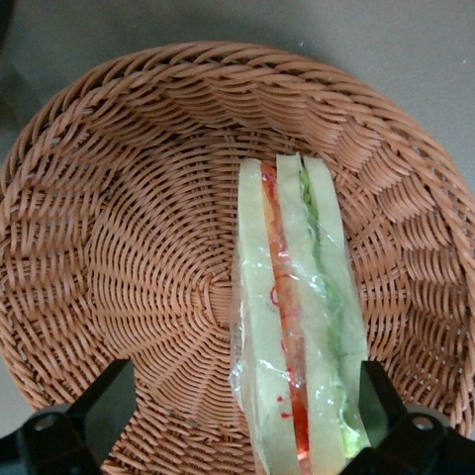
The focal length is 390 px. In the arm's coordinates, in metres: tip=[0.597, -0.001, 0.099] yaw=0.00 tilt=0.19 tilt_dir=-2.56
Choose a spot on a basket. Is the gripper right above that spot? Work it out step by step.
Basket: pixel (109, 197)
Where the gripper would land: (250, 365)
Error right in the picture ≈ -0.112 m
Error up in the picture ≈ 0.057 m
Picture right, in the arm's axes = (cos(yaw), sin(yaw)) = (cos(0.00), sin(0.00)) = (1.000, 0.000)
Picture up, in the arm's axes = (-sin(yaw), cos(yaw)) = (0.000, 1.000)
Move = error right × picture right + error up × picture up = -0.112 × (1.000, 0.000) + 0.057 × (0.000, 1.000) = (-0.112, 0.057) m
Goal = tip + move = (0.597, -0.001) + (-0.112, 0.057) = (0.485, 0.056) m
Length of the move = √((-0.112)² + 0.057²) = 0.126 m
Lined up (within 0.02 m)? 0.126 ≥ 0.02, so no
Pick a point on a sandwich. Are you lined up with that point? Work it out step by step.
Sandwich: pixel (302, 327)
Where the gripper would land: (250, 365)
Error right in the picture ≈ 0.022 m
Error up in the picture ≈ 0.018 m
Picture right, in the arm's axes = (cos(yaw), sin(yaw)) = (cos(0.00), sin(0.00)) = (1.000, 0.000)
Picture up, in the arm's axes = (-sin(yaw), cos(yaw)) = (0.000, 1.000)
Move = error right × picture right + error up × picture up = 0.022 × (1.000, 0.000) + 0.018 × (0.000, 1.000) = (0.022, 0.018) m
Goal = tip + move = (0.597, -0.001) + (0.022, 0.018) = (0.619, 0.017) m
Length of the move = √(0.022² + 0.018²) = 0.028 m
Lined up (within 0.02 m)? 0.028 ≥ 0.02, so no
